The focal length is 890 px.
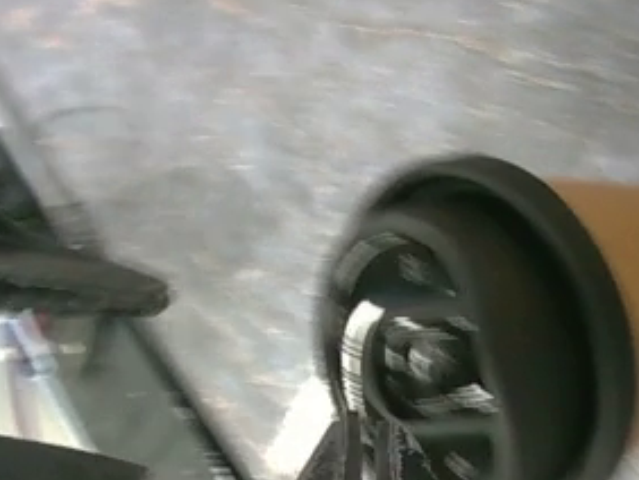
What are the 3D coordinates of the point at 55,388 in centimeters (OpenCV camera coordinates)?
(-18.2, 10.3, 61.8)

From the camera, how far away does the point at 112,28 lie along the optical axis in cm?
50.0

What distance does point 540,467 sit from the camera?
0.552 feet

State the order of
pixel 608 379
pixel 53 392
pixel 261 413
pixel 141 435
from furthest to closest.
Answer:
pixel 53 392
pixel 141 435
pixel 261 413
pixel 608 379

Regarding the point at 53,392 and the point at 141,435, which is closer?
the point at 141,435

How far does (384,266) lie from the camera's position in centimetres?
19.5

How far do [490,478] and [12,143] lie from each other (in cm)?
52.0

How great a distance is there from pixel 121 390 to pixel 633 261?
41.7 cm

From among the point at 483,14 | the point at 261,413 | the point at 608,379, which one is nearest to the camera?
the point at 608,379

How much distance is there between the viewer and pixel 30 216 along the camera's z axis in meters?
0.60

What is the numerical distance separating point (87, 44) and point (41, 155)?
0.10 m

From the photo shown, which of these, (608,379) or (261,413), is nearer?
(608,379)

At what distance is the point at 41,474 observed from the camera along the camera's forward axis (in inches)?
7.00

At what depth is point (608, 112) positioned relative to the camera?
26.7 cm

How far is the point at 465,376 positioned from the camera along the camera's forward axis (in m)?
0.18

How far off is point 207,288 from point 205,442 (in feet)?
0.29

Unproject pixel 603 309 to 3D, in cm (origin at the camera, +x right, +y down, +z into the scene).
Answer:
(5.4, 1.3, 16.5)

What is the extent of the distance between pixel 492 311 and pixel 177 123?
1.048ft

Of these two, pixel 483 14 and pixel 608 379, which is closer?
pixel 608 379

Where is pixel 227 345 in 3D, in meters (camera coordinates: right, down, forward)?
(-0.046, 0.054, 0.448)

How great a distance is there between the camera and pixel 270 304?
41.4cm

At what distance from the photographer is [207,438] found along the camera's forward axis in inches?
18.71

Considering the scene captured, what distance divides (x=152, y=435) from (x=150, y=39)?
222 mm
